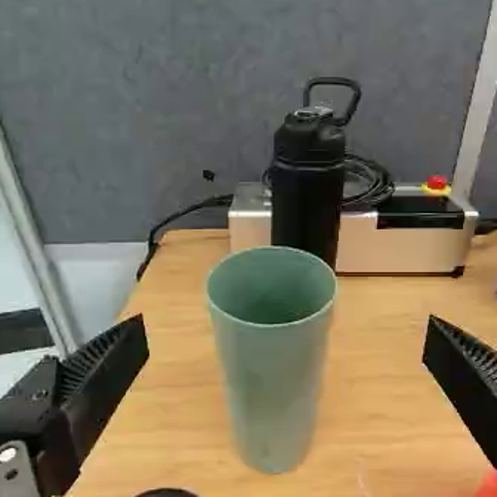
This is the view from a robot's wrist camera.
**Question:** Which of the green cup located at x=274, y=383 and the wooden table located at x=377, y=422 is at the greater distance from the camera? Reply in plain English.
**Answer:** Seen from the camera, of the green cup located at x=274, y=383 and the wooden table located at x=377, y=422 the further one is the wooden table.

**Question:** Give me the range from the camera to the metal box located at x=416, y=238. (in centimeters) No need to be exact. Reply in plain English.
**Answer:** The distance between the lens and the metal box located at x=416, y=238 is 50 centimeters.

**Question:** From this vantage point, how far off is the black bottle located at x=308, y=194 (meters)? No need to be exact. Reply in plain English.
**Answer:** Relative to the camera, the black bottle located at x=308, y=194 sits at a depth of 0.33 meters.

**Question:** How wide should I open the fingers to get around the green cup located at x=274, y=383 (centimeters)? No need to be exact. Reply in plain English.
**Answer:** The true width of the green cup located at x=274, y=383 is 7 centimeters.

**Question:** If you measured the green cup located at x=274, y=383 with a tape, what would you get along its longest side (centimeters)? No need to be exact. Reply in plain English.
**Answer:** The actual length of the green cup located at x=274, y=383 is close to 18 centimeters.

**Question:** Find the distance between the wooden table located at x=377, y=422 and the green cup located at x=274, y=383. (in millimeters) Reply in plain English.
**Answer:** The direct distance between the wooden table located at x=377, y=422 and the green cup located at x=274, y=383 works out to 155 millimeters.

